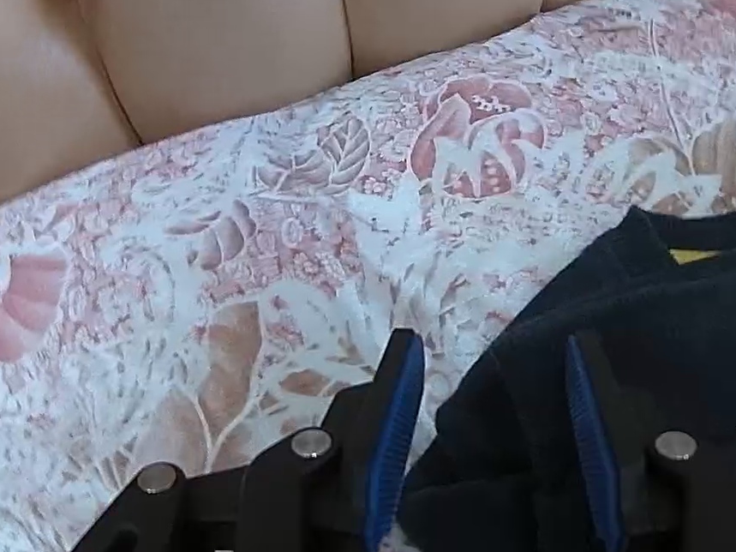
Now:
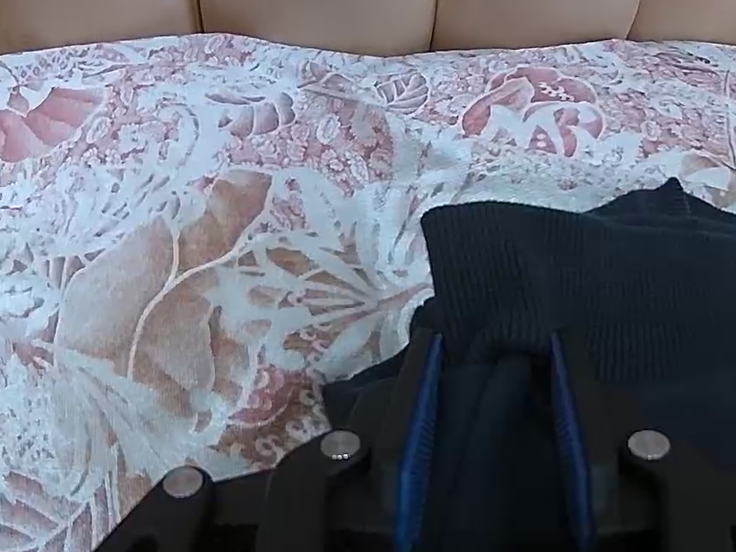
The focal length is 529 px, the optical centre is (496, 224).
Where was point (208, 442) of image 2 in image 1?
out of view
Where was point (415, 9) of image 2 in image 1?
[330, 45]
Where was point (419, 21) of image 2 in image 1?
[336, 55]
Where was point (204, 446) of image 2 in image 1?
out of view
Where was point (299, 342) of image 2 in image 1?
hidden
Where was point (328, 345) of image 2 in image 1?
hidden
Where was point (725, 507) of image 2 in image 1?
on the gripper
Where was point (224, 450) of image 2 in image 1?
out of view
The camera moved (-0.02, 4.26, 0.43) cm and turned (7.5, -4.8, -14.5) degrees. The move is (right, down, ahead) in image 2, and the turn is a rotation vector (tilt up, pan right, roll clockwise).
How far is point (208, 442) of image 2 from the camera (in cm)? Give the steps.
Same point in image 1: out of view, so can't triangulate
Depth ≈ 11.6 cm
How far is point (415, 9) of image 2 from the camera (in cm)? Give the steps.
Same point in image 1: (330, 45)
Lens distortion: too large to triangulate
Depth ≈ 25.8 cm
